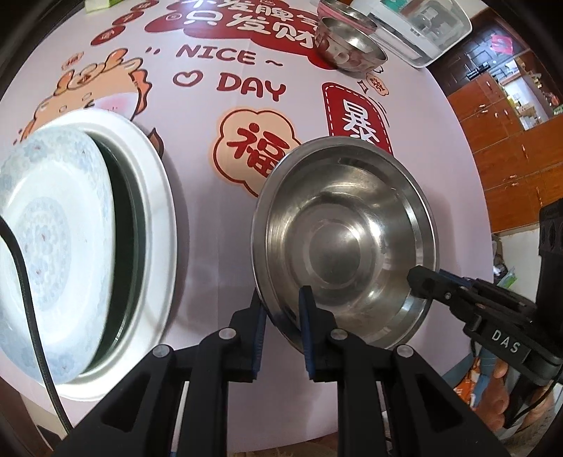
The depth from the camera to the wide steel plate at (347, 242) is 0.175 meters.
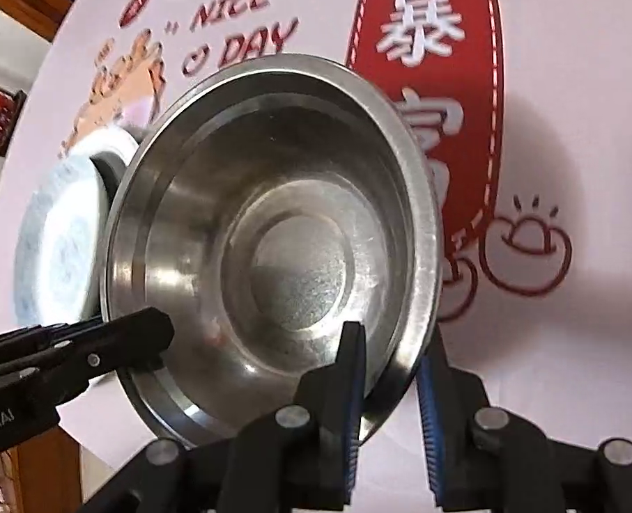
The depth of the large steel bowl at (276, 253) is 0.186 meters.
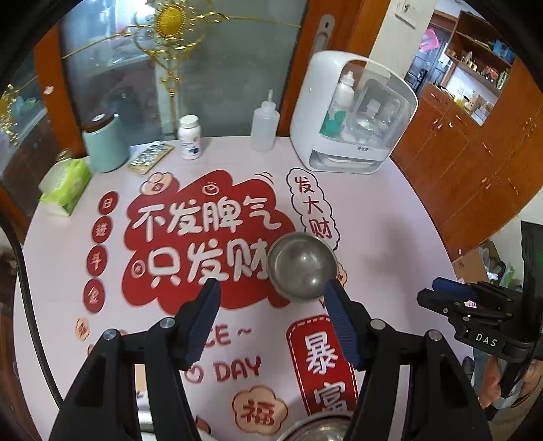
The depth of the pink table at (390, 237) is 0.436 meters.
